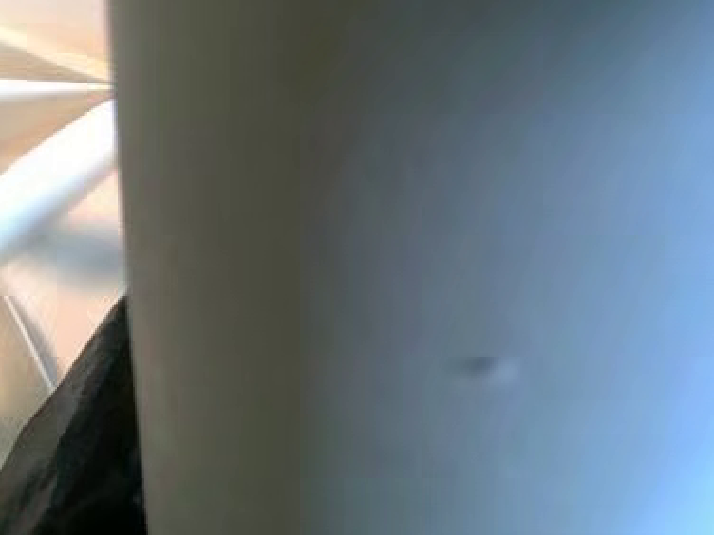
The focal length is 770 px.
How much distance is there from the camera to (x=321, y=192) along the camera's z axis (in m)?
0.05

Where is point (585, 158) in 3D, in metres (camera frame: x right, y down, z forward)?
(0.014, -0.007, 0.048)

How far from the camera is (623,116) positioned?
47mm

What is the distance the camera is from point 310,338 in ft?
0.18

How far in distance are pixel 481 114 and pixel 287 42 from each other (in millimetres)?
13

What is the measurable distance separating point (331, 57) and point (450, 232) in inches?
0.55

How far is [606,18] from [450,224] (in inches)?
0.62

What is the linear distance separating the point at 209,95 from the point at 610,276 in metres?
0.03

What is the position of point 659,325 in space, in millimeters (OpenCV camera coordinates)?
(20, 4, 54)

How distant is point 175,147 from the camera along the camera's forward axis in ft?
0.17

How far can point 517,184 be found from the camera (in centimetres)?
5.0

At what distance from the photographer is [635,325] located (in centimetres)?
5.4

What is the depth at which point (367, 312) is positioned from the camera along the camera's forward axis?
0.178ft

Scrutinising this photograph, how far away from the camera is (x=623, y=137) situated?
0.156ft

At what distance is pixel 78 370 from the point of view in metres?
0.07

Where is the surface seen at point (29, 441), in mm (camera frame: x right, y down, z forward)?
(-29, 15, 68)
